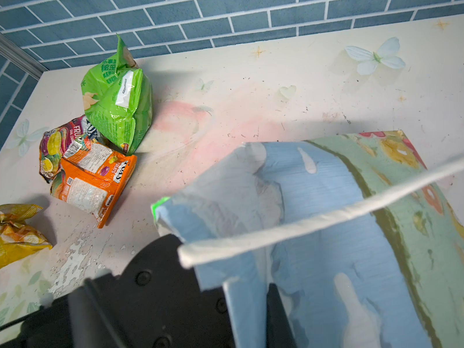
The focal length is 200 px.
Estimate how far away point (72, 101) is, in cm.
51.9
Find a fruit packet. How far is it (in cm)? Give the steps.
Location: (91, 179)
Endpoints: (60, 161), (120, 193)
Apparent size = √((120 - 60)² + (193 - 161)²) = 68 px
True size ≈ 13.2 cm
Depth = focal length · true size / apparent size = 200 · 13.2 / 68 = 38.8 cm
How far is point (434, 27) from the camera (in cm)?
40.6
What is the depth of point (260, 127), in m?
0.391
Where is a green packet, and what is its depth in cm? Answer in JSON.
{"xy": [116, 87], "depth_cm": 35.2}
